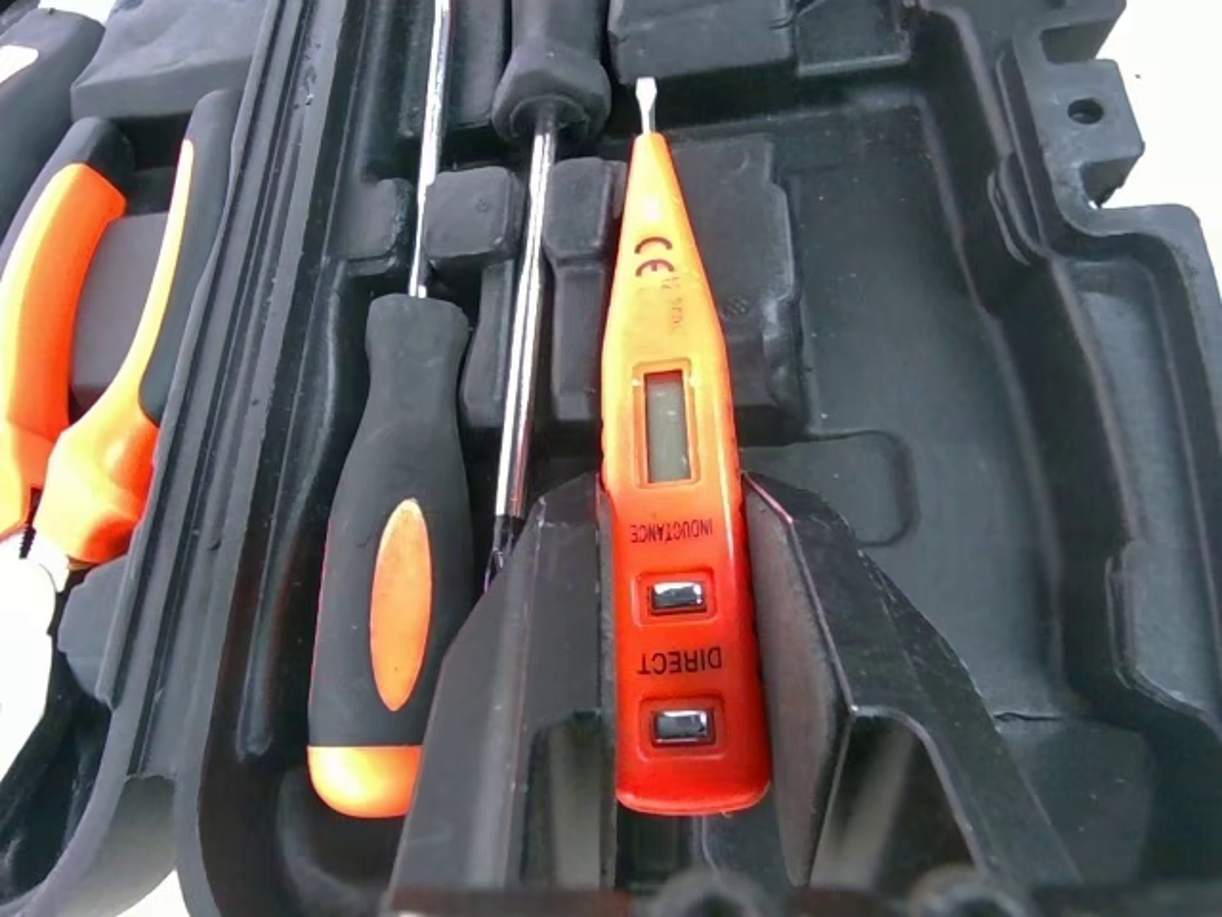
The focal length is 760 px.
Q1. For a two-finger grasp, how wide is the orange tester pen at (671,381)?
A1. 1.6 centimeters.

Q2. Find the distance between the orange tester pen at (671,381) and the camera.
A2. 9.7 centimeters.

